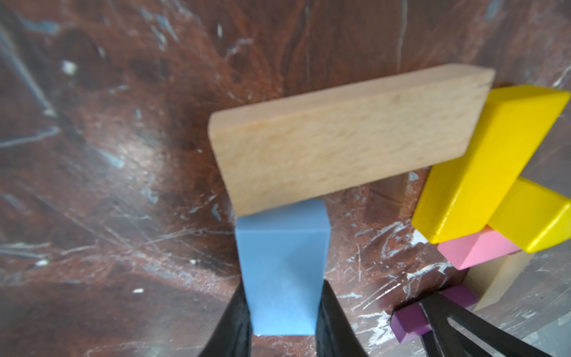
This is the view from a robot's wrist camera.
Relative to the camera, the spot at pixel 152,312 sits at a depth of 9 cm.
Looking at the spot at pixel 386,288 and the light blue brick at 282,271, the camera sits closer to the light blue brick at 282,271.
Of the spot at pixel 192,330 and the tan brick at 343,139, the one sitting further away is the spot at pixel 192,330.
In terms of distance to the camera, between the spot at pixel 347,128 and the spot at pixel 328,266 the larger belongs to the spot at pixel 328,266.
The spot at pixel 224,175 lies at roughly 5 cm from the camera.
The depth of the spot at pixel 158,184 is 6 cm.
